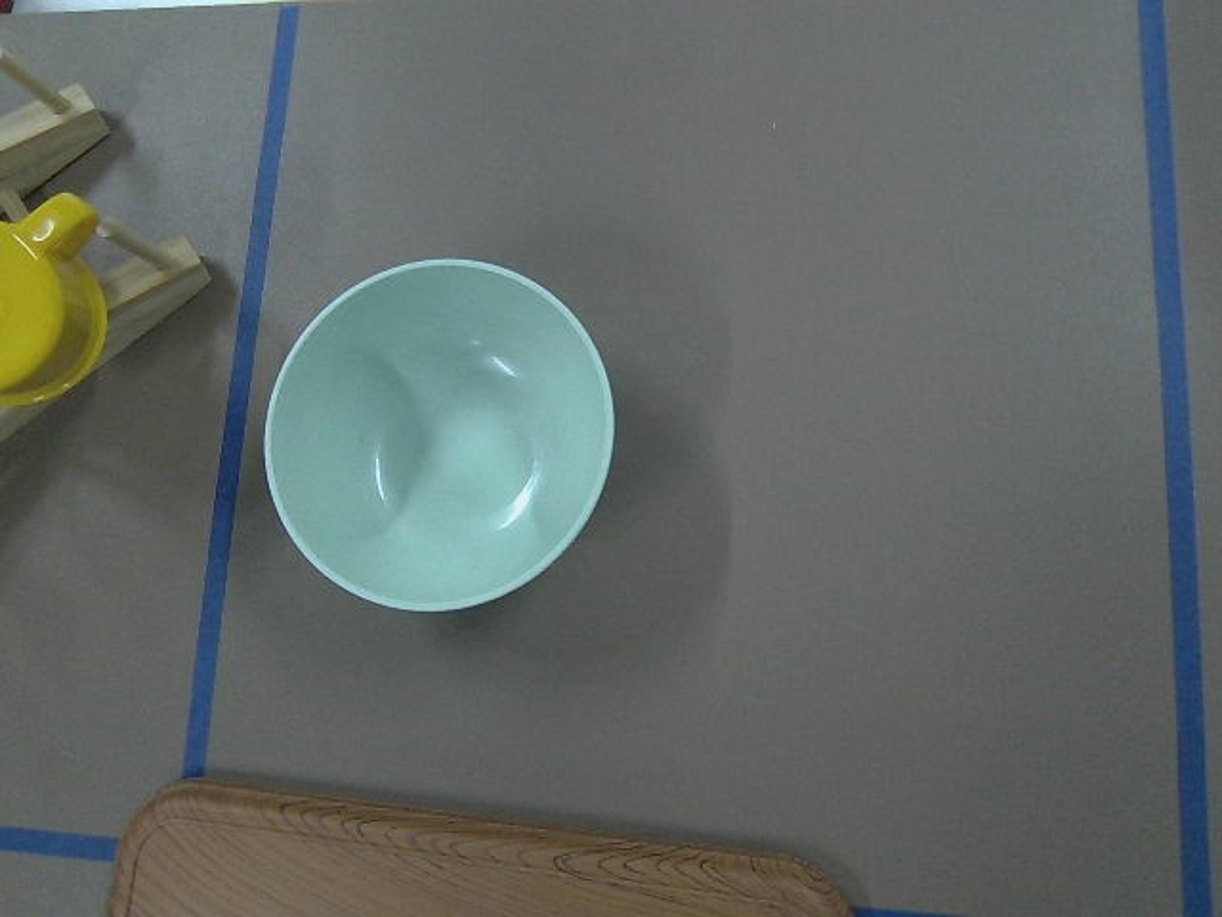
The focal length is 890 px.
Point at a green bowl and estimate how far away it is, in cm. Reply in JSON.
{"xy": [440, 434], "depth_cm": 38.2}
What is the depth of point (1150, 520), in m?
0.35
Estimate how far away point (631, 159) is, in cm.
40.3
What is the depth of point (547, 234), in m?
0.40
